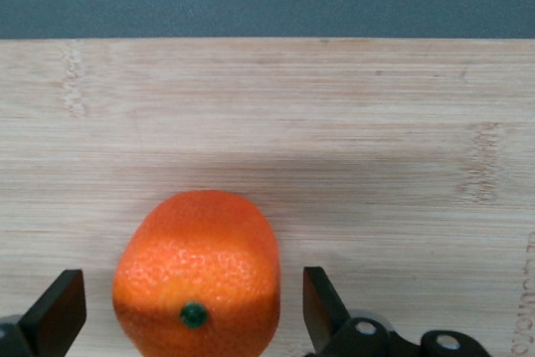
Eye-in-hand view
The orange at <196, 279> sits 40 mm from the gripper's fingertips.
